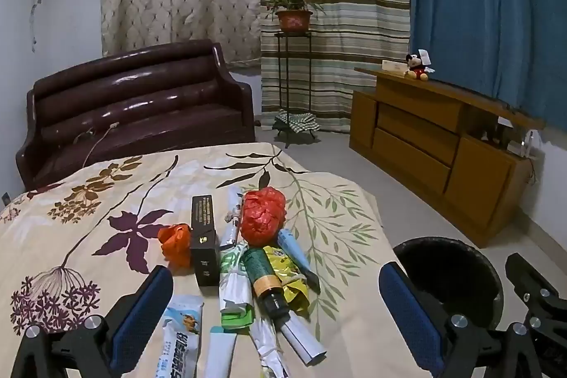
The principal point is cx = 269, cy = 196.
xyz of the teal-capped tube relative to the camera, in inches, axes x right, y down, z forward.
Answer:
(-1.7, 5.2, 6.0)
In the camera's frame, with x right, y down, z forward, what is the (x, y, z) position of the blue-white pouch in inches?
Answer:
(-2.9, 4.6, 6.3)
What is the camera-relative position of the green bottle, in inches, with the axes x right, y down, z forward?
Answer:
(-0.3, 2.8, 8.2)
